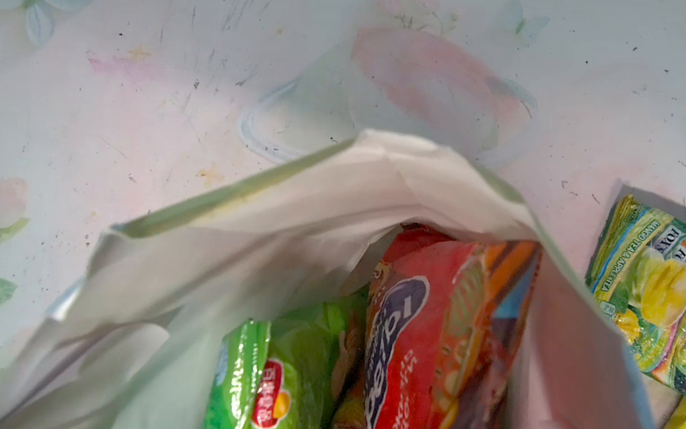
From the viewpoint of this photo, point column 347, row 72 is thirty-eight centimetres away.
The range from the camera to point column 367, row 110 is thirty-seven centimetres.
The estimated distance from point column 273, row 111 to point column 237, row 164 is six centimetres.
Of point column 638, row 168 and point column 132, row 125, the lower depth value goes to point column 638, row 168.
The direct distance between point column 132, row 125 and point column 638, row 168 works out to forty-eight centimetres.
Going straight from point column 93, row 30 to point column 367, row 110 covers twenty-nine centimetres.
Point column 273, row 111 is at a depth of thirty-nine centimetres.
